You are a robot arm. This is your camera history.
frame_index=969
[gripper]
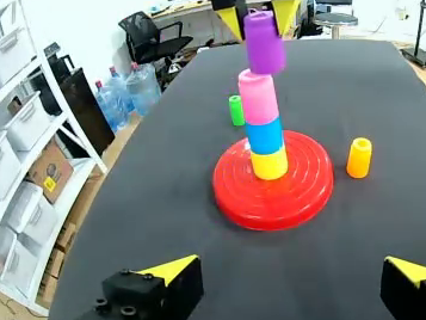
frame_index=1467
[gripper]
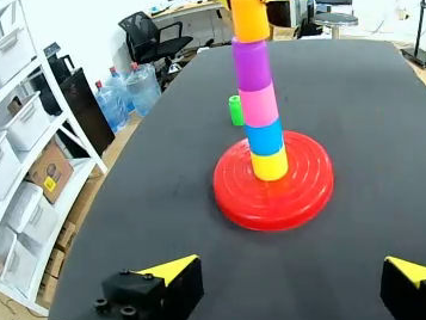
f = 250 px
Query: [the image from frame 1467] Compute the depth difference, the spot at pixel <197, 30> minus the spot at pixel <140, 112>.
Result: 25.4 in
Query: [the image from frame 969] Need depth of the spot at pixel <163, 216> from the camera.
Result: 14.6 in
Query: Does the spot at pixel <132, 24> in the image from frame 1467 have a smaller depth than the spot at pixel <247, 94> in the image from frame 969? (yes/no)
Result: No
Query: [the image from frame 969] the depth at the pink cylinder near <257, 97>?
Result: 10.0 in
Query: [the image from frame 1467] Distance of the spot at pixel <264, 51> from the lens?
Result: 8.9 in
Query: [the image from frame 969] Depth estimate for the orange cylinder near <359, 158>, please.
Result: 11.4 in
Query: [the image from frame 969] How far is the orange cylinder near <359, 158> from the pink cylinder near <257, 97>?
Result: 6.4 in
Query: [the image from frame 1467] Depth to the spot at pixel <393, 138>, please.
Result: 13.4 in
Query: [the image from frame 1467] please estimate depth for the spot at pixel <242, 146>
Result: 15.6 in
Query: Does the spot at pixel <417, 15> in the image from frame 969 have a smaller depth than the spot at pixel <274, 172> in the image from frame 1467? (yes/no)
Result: No
